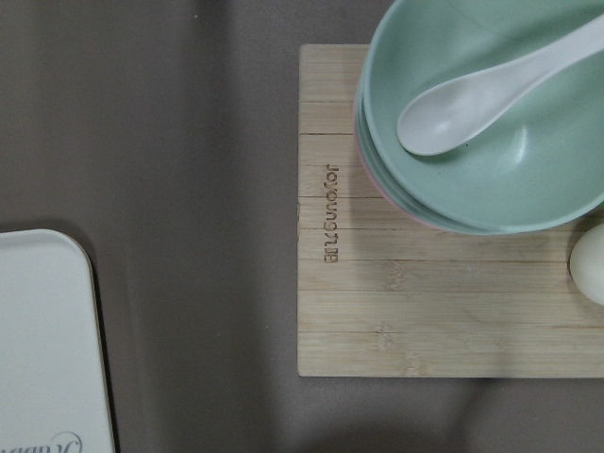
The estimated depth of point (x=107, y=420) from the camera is 335 millimeters.
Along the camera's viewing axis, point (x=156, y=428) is 340 millimeters out.
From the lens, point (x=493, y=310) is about 314 millimeters away.
